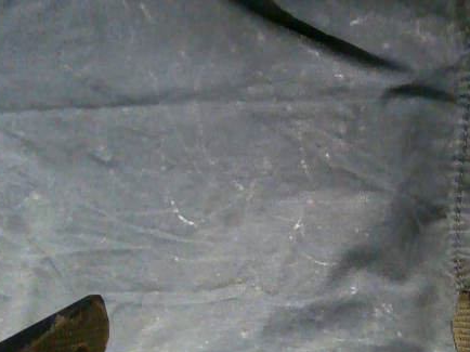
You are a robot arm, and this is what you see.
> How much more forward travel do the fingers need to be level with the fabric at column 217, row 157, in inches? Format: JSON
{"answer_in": 3.5}
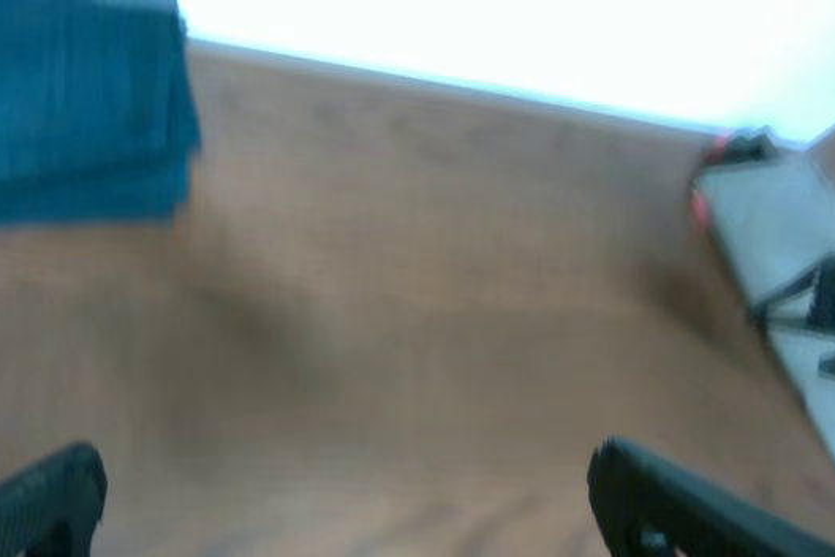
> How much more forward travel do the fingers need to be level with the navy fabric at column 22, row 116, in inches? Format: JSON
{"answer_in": 14.2}
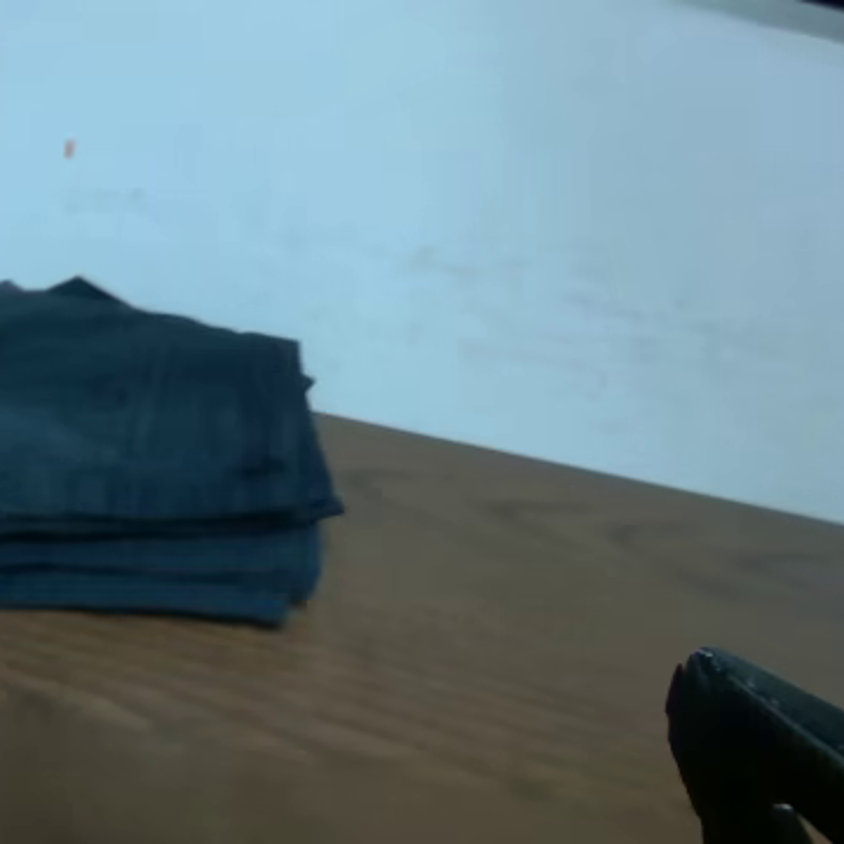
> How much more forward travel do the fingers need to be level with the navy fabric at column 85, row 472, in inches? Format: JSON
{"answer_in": 10.4}
